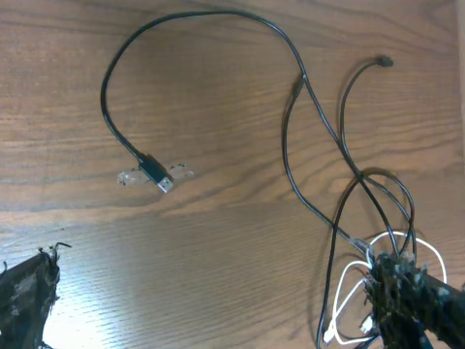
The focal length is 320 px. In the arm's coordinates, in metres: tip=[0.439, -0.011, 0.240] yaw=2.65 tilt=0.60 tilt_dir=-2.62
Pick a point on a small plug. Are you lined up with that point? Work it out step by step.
Small plug: pixel (149, 165)
Spot straight below the gripper: (125, 221)
Offset right in the picture ≈ 0.022 m
Offset up in the picture ≈ 0.060 m
Picture right, in the arm's axes = (cos(yaw), sin(yaw)) = (cos(2.65), sin(2.65)) = (-0.882, 0.472)
Picture up, in the arm's axes = (-sin(yaw), cos(yaw)) = (-0.472, -0.882)
Move = offset right × picture right + offset up × picture up = 0.022 × (-0.882, 0.472) + 0.060 × (-0.472, -0.882) = (-0.048, -0.043) m
New position = tip + move = (0.439, -0.011) + (-0.048, -0.043) = (0.391, -0.054) m
Length of the move = √((-0.048)² + (-0.043)²) = 0.064 m
Lined up (within 0.02 m)? 0.064 ≥ 0.02, so no
